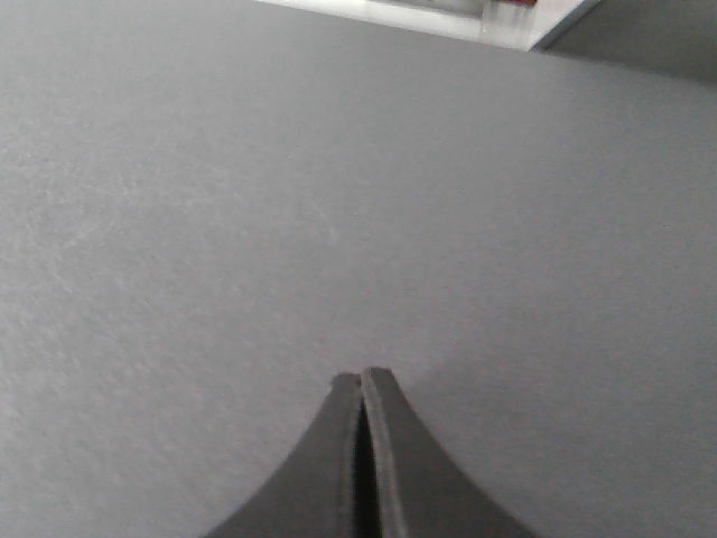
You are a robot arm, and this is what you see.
The depth of point (207, 324) is 16 centimeters.
The scene depth at point (81, 415) is 13 centimeters.
Point (700, 479) lies at a distance from point (182, 353) of about 14 centimeters.
